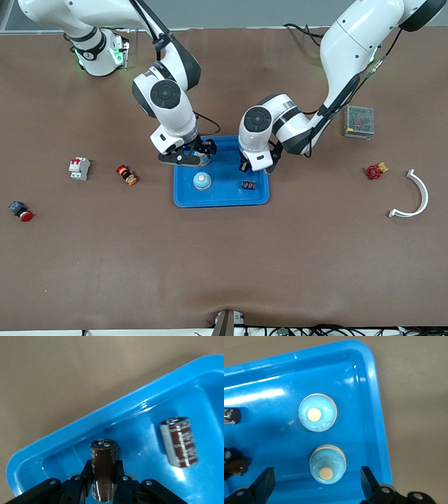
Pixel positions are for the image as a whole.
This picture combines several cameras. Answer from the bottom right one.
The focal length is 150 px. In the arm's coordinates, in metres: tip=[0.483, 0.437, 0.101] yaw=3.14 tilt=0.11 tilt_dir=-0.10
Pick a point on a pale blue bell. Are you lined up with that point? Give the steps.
Pale blue bell: pixel (327, 464)
Spot straight below the gripper: (326, 445)
Offset right in the image ≈ 0.004 m
Offset up in the image ≈ -0.022 m
Image right, in the arm's axes = (cos(yaw), sin(yaw)) = (cos(3.14), sin(3.14)) = (-1.000, 0.002)
Image up, in the arm's axes = (-sin(yaw), cos(yaw)) = (-0.002, -1.000)
Move = offset right * image right + offset up * image up = 0.004 * (-1.000, 0.002) + (-0.022) * (-0.002, -1.000) = (-0.004, 0.022) m
Goal = tip + move = (0.483, 0.437) + (-0.004, 0.022) = (0.479, 0.459) m
Length of the move = sqrt((-0.004)^2 + 0.022^2) = 0.022 m
Lined up (within 0.02 m)? 0.022 >= 0.02, so no
